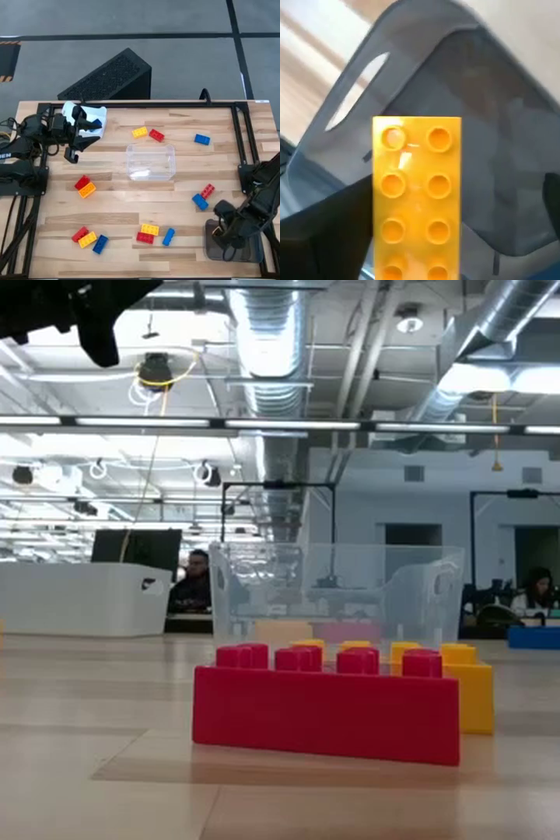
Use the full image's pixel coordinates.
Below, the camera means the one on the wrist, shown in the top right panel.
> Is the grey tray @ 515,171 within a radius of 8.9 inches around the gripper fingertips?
Yes
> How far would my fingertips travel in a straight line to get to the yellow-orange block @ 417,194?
About 1.1 inches from the yellow-orange block @ 417,194.
